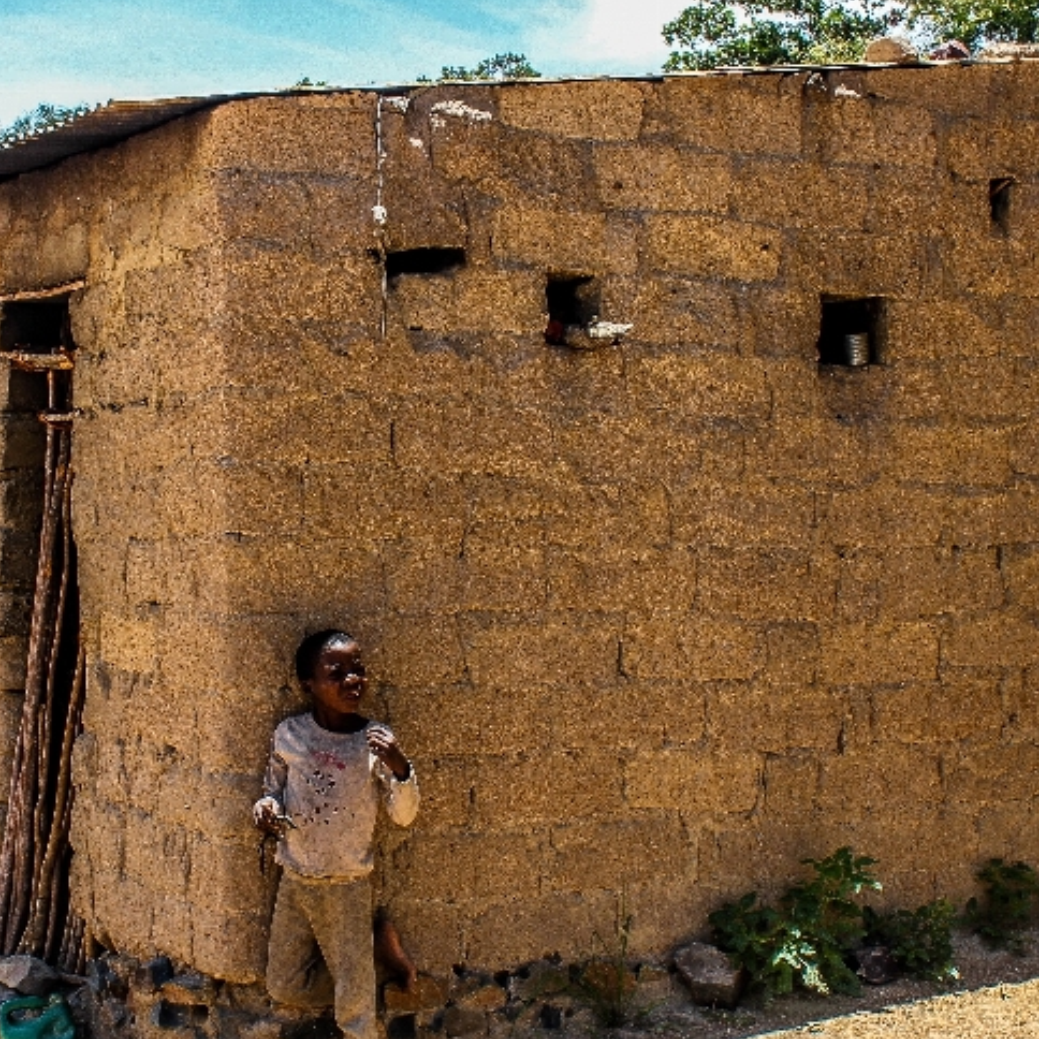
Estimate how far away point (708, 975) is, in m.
5.477
